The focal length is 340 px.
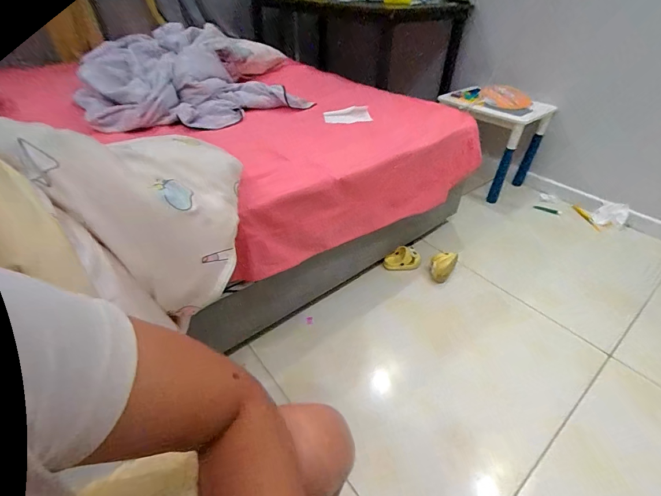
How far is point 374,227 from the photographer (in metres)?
1.028

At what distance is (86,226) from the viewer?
1.720 feet

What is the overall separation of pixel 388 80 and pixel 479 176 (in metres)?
0.830

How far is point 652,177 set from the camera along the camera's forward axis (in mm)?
1558

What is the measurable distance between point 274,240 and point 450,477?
656 millimetres

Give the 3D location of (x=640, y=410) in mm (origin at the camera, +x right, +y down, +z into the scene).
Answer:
(773, 404, 851)

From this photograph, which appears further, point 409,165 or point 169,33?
point 169,33

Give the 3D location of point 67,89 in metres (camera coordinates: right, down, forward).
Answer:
(-0.876, -0.526, 1.135)

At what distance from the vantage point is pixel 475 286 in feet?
3.895

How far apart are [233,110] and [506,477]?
1.287 m

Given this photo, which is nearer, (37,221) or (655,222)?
(37,221)

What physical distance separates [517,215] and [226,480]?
158.4 cm

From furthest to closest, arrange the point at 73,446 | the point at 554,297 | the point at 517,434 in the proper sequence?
the point at 554,297, the point at 517,434, the point at 73,446

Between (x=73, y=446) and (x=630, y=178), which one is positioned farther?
(x=630, y=178)

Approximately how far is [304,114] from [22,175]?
900mm

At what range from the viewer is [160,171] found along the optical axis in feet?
1.964

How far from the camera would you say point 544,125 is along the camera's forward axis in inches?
61.17

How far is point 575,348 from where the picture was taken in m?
1.011

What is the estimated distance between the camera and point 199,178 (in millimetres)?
637

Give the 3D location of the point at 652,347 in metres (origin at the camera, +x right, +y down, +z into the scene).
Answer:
(0.986, 0.305, 1.044)

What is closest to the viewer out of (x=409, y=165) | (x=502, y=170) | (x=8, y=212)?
(x=8, y=212)

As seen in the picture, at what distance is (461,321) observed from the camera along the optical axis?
3.534 ft

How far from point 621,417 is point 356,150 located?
1.024 m
